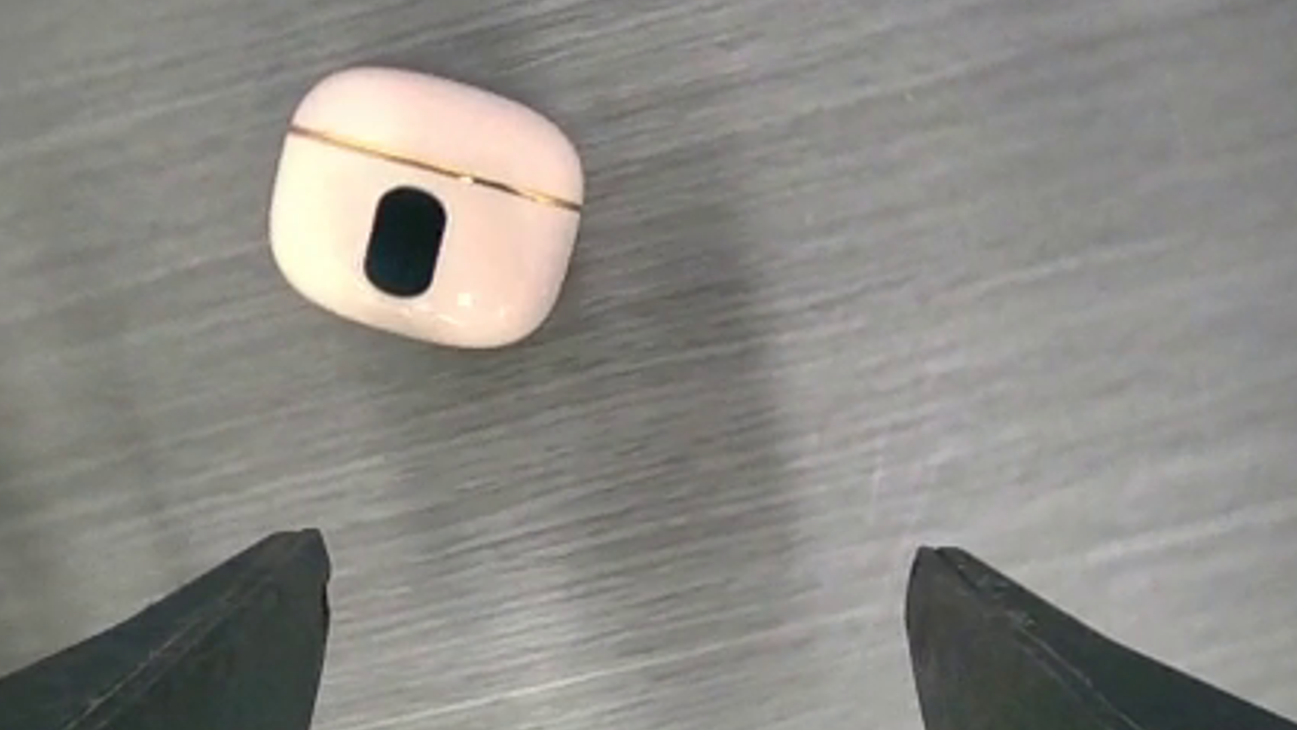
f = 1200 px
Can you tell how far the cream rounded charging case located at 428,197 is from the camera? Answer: It's 204 mm away.
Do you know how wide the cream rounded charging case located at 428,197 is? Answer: Something like 52 mm.
